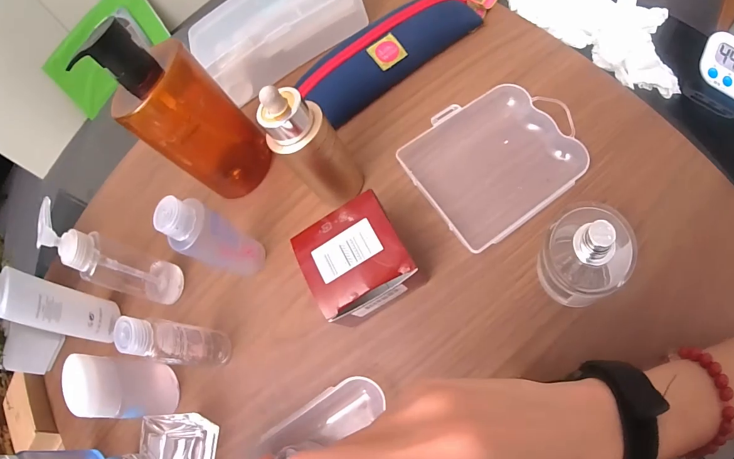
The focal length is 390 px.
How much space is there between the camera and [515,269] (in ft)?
0.78

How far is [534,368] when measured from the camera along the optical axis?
0.700 feet

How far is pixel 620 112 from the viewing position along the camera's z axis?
248 millimetres

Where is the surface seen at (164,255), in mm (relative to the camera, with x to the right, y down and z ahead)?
(-200, 22, 340)

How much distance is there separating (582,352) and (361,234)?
15.7cm

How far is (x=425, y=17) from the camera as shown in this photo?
11.68 inches

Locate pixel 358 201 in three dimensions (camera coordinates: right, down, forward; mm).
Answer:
(-5, -17, 238)

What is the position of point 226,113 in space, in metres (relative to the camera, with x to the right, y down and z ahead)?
(-0.108, -0.086, 0.268)

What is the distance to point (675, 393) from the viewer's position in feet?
0.41

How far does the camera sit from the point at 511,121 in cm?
26.9

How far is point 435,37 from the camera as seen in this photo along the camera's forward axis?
0.30 m

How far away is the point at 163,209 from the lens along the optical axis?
215 mm

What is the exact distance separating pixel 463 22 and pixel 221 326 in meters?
0.34

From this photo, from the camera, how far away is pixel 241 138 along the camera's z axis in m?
0.30

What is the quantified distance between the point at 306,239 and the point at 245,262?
94 mm
